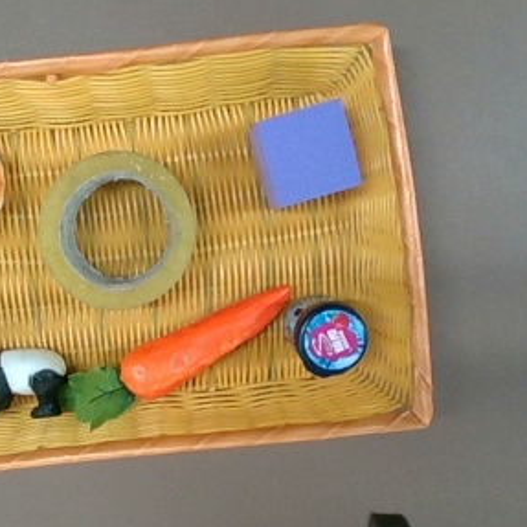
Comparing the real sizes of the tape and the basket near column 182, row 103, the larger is the basket.
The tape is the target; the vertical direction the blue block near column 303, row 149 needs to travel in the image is down.
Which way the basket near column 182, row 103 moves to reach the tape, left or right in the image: left.
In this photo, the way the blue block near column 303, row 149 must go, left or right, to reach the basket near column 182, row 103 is left.
